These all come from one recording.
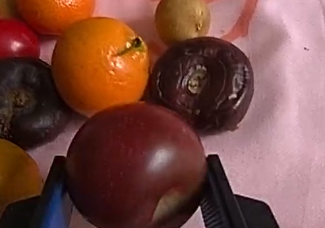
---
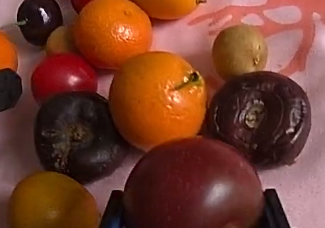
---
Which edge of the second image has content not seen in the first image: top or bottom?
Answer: top
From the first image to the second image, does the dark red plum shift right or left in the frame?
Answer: right
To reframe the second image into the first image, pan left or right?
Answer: right
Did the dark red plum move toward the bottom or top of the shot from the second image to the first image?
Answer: top
